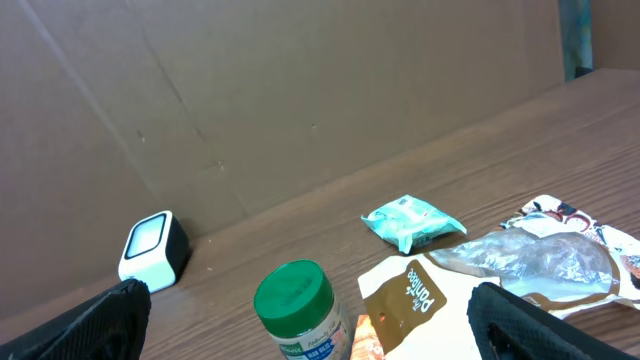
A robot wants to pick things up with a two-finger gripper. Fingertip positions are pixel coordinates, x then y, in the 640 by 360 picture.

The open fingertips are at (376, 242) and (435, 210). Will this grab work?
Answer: Yes

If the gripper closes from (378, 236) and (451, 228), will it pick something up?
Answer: No

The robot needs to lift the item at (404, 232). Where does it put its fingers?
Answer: [[390, 250], [468, 229]]

